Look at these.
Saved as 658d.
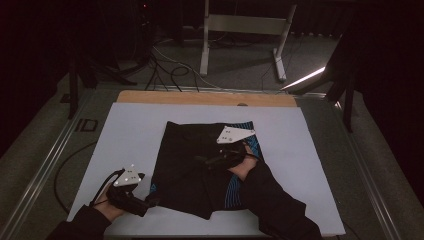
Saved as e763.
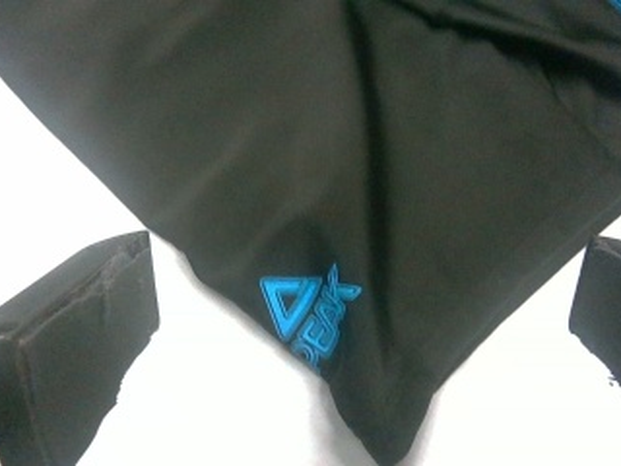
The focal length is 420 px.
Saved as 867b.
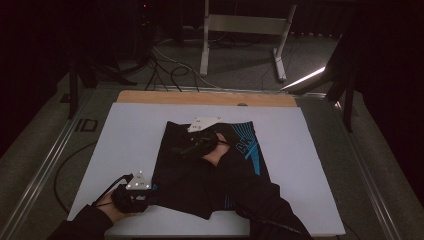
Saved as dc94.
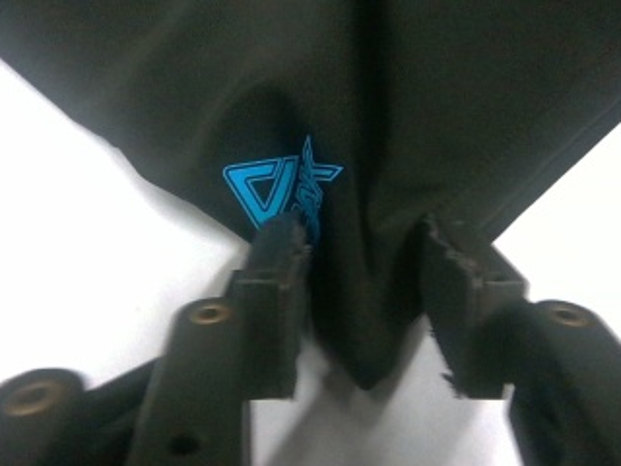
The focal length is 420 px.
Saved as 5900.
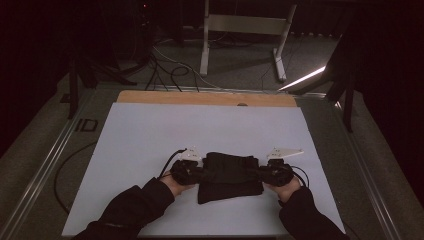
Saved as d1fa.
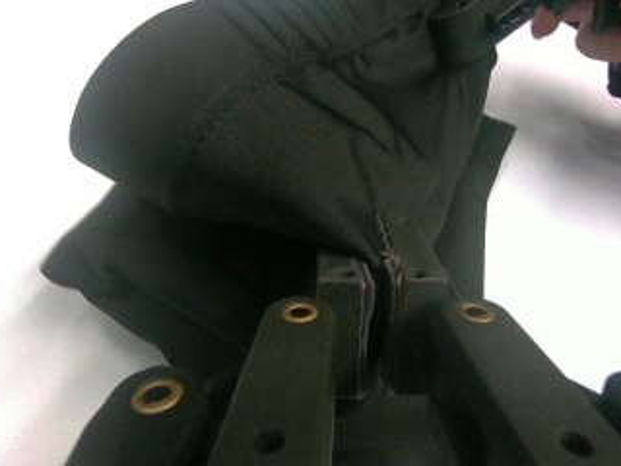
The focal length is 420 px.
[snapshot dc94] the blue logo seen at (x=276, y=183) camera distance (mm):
95
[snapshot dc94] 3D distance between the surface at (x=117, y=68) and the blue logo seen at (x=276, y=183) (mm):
54
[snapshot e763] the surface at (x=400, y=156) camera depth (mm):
169
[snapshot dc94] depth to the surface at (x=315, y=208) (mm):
91
